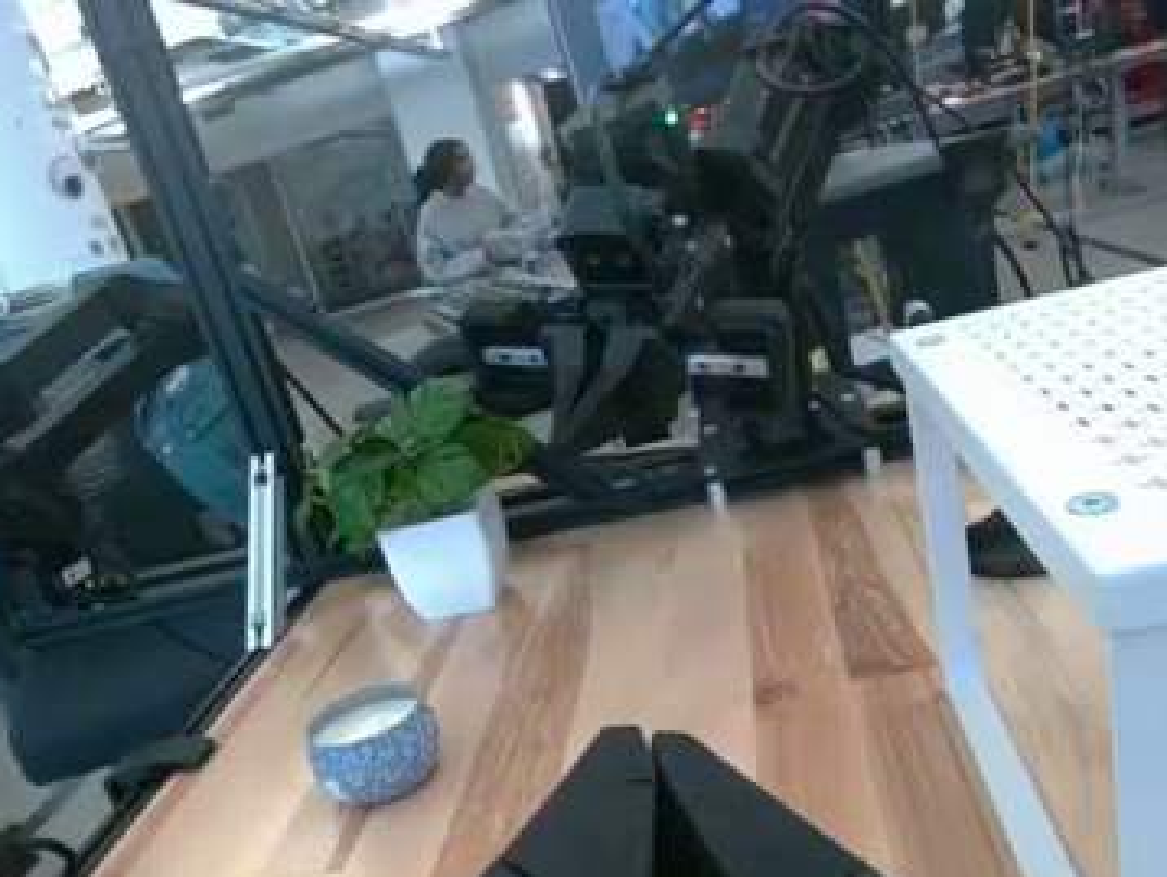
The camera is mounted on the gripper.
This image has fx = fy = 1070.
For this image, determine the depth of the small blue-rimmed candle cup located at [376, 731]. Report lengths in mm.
Maybe 479 millimeters.

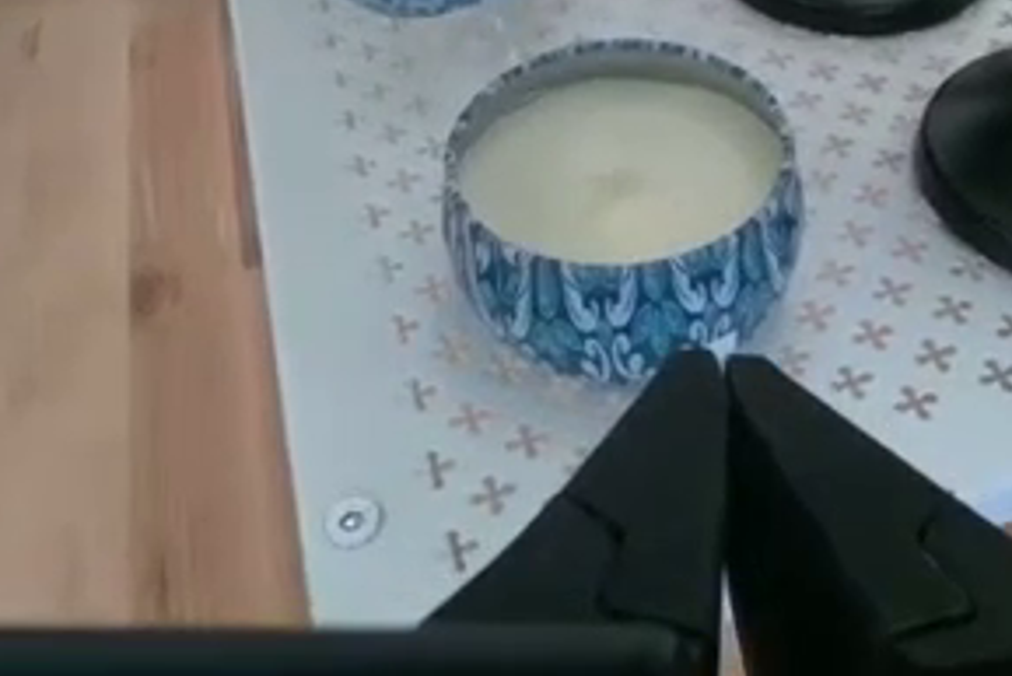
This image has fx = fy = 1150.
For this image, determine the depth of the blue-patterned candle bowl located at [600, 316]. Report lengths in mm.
Maybe 174 millimeters.

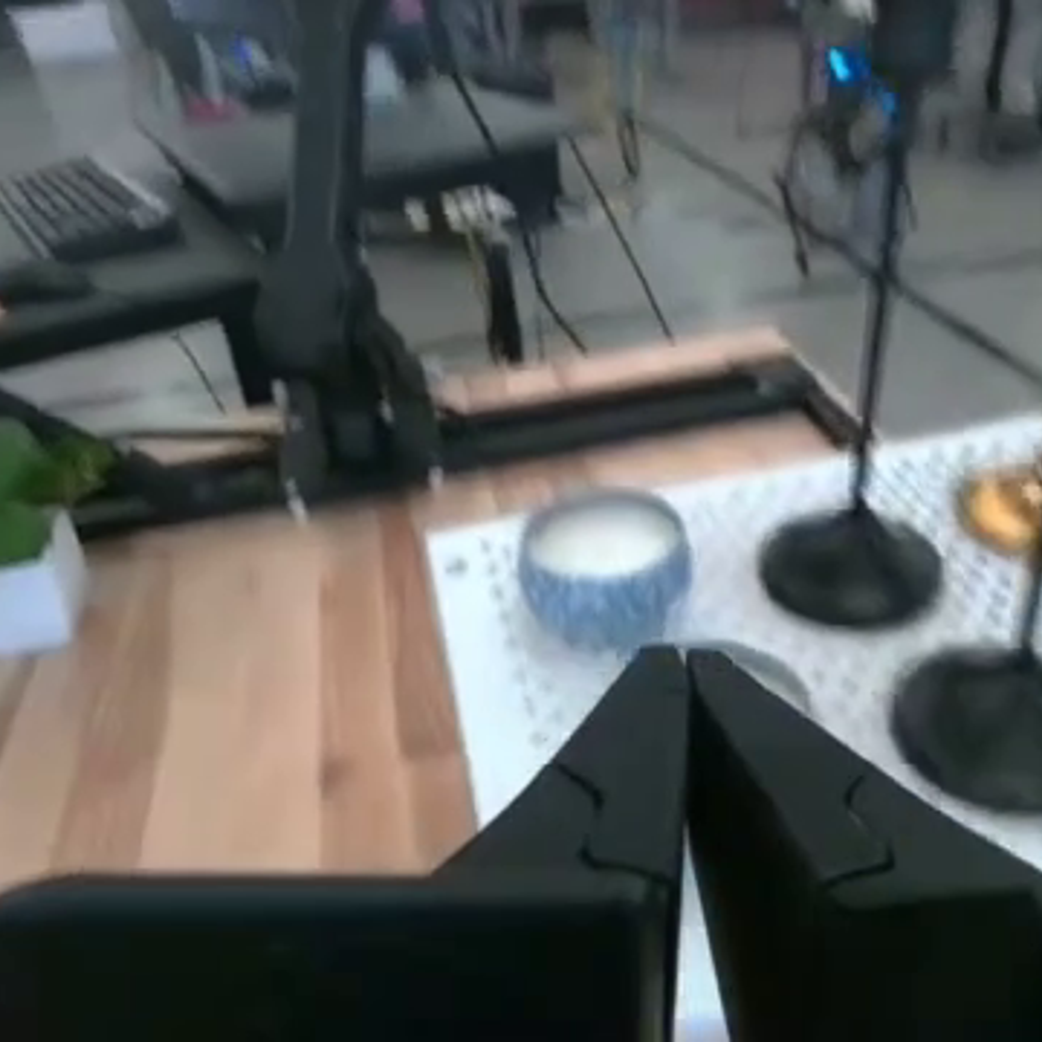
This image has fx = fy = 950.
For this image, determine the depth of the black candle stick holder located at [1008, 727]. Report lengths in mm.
Maybe 269 millimeters.

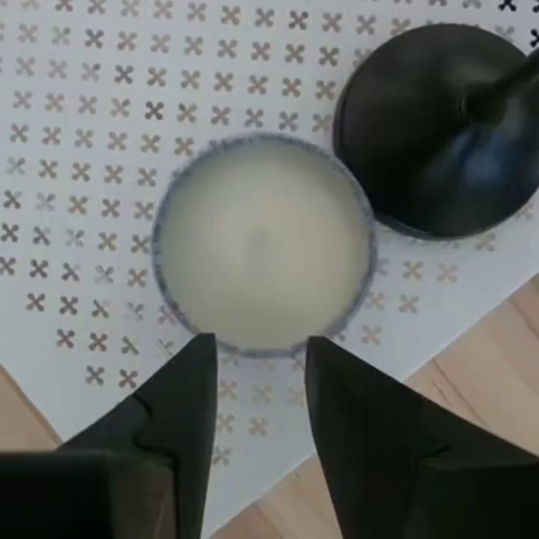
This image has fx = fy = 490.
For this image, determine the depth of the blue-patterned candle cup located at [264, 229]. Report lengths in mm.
Maybe 132 millimeters.

